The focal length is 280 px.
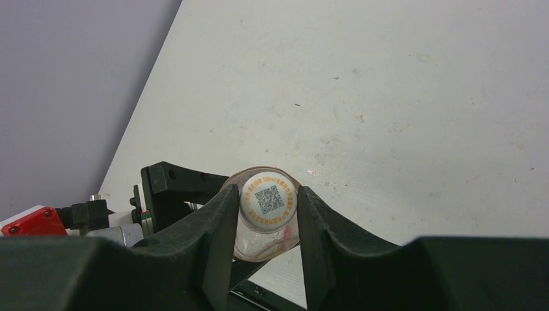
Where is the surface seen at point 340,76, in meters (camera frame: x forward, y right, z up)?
(0.555, 0.134, 0.156)

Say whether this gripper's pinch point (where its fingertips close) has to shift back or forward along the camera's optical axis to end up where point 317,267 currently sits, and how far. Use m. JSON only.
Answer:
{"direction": "back", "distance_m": 0.067}

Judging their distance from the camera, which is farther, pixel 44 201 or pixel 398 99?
pixel 44 201

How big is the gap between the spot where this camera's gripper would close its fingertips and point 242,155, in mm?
431

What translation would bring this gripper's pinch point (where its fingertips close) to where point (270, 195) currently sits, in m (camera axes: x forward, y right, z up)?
(-0.006, 0.002, -0.002)

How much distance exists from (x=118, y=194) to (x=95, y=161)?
99mm

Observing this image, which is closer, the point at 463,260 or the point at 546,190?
the point at 463,260

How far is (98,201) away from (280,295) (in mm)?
434

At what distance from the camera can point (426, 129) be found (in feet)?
1.595

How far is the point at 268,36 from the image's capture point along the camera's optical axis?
0.624m

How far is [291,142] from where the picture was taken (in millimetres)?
553

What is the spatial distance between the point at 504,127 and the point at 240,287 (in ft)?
1.737

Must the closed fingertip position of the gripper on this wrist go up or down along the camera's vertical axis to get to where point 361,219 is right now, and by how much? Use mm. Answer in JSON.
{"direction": "down", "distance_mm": 94}

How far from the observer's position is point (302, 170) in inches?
21.00

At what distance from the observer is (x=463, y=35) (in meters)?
0.503

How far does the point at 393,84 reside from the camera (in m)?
0.520

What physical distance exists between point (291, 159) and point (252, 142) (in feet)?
0.300

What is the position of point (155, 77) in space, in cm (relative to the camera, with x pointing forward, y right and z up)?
(69.1, -28.8, 19.2)

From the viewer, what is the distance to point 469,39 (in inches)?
19.65

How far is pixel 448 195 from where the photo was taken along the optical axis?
17.88 inches

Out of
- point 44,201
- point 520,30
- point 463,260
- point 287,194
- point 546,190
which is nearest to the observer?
point 463,260

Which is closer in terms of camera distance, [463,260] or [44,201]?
[463,260]

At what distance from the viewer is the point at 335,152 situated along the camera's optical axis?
1.715 feet

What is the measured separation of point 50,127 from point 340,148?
562mm

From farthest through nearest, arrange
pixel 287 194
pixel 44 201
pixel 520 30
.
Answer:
1. pixel 44 201
2. pixel 520 30
3. pixel 287 194

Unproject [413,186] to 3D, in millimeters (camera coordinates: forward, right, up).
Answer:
(472, 238, -54)

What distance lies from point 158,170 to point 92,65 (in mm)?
531
